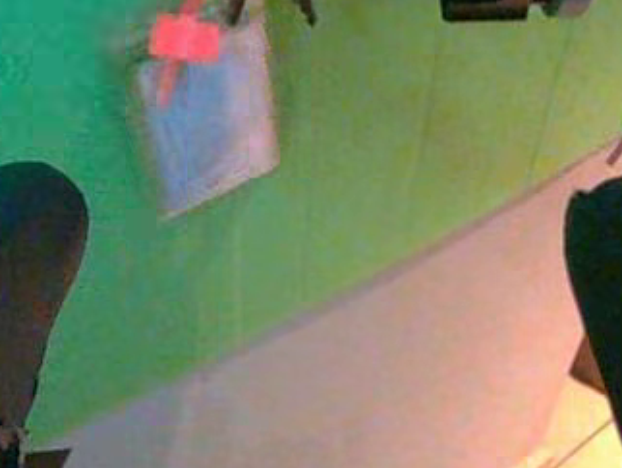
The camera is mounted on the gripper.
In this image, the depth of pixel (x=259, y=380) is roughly 0.492 metres.
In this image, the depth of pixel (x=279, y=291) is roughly 0.447 metres.
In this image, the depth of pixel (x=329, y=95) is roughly 0.367 metres.
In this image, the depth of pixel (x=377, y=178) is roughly 0.445 metres.
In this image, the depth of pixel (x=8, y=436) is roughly 0.076 metres.
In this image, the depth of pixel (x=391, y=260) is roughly 0.513 metres.
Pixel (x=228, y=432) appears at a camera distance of 0.507 metres.
